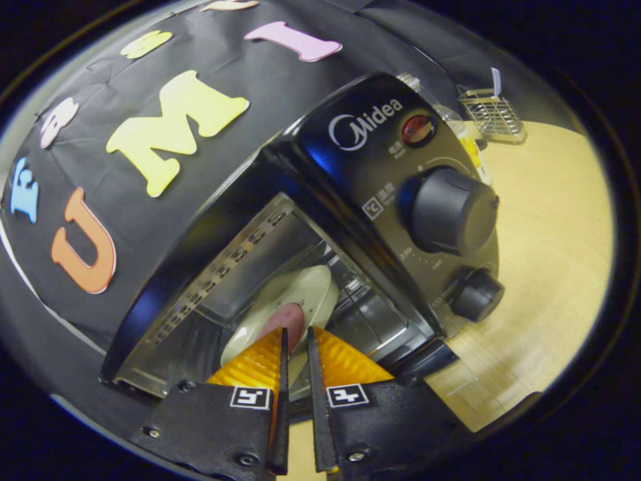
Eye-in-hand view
Which is farther out, the electric oven seen at 330,221 or the spot at 267,107? The spot at 267,107
Order the large knob seen at 451,210 and the spot at 371,263 by distance to the camera: which is closest? The large knob seen at 451,210
Identify whichever of the spot at 429,207 and the spot at 205,105 lies farther from the camera. The spot at 205,105
What's the distance to the spot at 334,395 from the camera position? About 59 mm
distance from camera to the spot at 359,207? About 67 mm
distance the large knob seen at 451,210 and the spot at 371,263 About 39 mm
